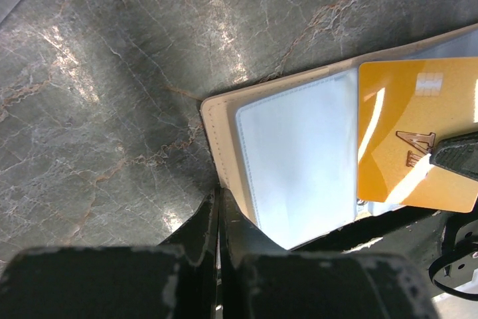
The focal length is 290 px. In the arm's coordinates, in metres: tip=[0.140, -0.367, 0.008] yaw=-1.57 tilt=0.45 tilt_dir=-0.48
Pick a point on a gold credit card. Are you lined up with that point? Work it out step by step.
Gold credit card: at (428, 99)
Where the gripper would land: (218, 193)
Offset right in the image ≈ 0.088 m
Offset up in the image ≈ 0.052 m
Image right, in the arm's axes = (cos(yaw), sin(yaw)) = (cos(-1.57), sin(-1.57)) = (0.001, -1.000)
Image up, in the arm's axes = (-sin(yaw), cos(yaw)) = (1.000, 0.001)
Move = offset right × image right + offset up × image up = 0.088 × (0.001, -1.000) + 0.052 × (1.000, 0.001) = (0.052, -0.088) m
Goal = tip + move = (0.140, -0.367) + (0.052, -0.088) = (0.192, -0.455) m
Length of the move = √(0.052² + (-0.088)²) = 0.102 m
Lined up (within 0.02 m)? 0.102 ≥ 0.02, so no
